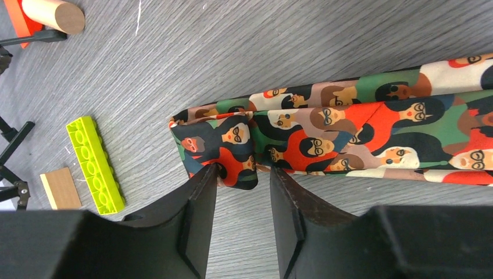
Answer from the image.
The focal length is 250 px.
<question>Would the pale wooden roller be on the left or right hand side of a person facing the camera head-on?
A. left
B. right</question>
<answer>B</answer>
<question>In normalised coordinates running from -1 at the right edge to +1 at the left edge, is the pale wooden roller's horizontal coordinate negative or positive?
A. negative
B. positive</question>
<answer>B</answer>
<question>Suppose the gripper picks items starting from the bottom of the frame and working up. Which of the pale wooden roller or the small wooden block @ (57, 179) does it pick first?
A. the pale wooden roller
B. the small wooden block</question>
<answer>B</answer>
